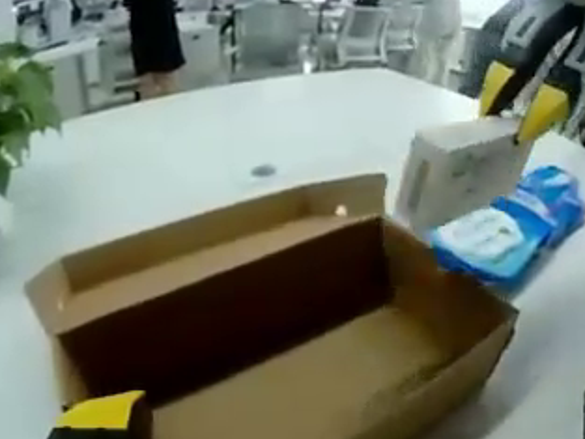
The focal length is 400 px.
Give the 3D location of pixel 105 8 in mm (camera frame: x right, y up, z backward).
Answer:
(-3102, 3231, -5084)

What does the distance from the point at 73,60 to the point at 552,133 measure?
3.04m

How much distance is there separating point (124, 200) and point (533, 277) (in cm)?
56.2

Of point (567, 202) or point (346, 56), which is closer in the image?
point (567, 202)

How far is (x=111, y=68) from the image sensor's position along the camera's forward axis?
2.61 metres

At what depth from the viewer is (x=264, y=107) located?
899 mm

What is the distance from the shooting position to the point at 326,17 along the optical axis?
11.231 feet

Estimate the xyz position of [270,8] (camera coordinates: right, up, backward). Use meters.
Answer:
(-0.263, 1.812, -3.081)

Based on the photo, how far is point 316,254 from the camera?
32.3cm

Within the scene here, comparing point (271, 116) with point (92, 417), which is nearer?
point (92, 417)

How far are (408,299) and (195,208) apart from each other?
1.039 ft

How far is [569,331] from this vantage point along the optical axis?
1.021ft

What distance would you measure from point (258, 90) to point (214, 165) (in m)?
0.47

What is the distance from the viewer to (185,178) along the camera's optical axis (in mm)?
607

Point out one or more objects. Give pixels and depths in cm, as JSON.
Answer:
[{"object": "white pack", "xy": [458, 170], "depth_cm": 21.7}, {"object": "open brown cardboard shoe box", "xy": [318, 359], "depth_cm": 31.7}, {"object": "blue packet", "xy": [514, 226], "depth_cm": 40.5}]

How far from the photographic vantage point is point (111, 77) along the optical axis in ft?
8.74

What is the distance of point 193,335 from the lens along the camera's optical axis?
0.29 m

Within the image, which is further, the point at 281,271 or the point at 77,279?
the point at 77,279
